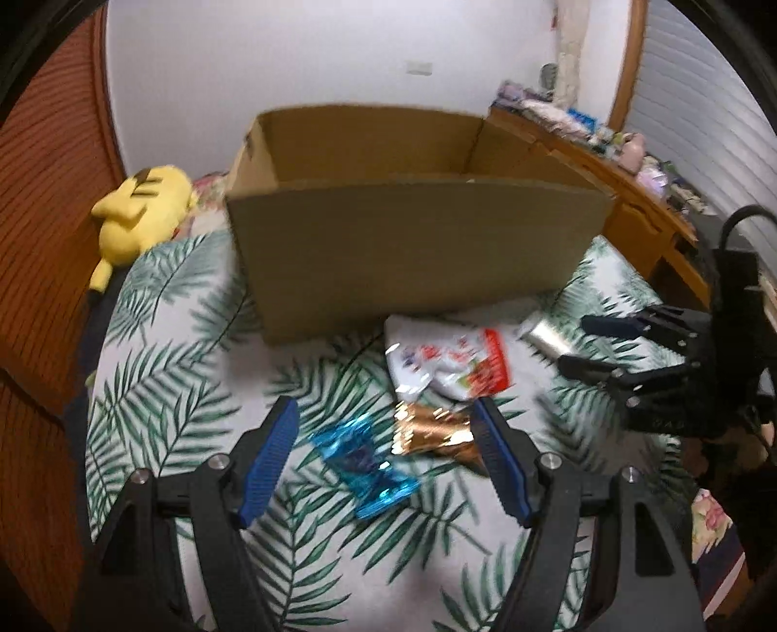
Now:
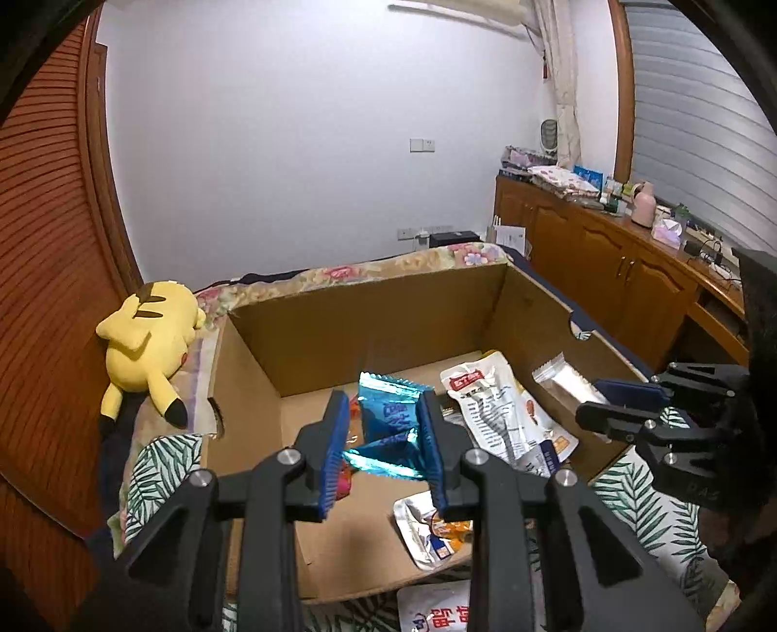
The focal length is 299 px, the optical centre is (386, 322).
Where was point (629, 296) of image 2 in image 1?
[607, 230]
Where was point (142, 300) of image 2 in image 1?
[140, 181]
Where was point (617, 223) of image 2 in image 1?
[603, 163]
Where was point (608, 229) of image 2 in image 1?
[593, 165]
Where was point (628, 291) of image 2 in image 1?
[606, 225]
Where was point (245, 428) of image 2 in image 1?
[263, 178]
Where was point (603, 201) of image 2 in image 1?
[592, 142]
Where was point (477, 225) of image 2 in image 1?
hidden
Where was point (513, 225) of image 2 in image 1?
hidden
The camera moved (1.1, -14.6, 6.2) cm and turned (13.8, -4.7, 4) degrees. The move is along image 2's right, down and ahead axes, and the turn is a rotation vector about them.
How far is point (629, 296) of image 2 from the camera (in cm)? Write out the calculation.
Same point in image 1: (607, 230)
Lens distortion: too large to triangulate
Estimated depth ≈ 108.9 cm
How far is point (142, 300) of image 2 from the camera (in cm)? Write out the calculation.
Same point in image 1: (140, 181)
Lens distortion: too large to triangulate
Estimated depth ≈ 67.5 cm
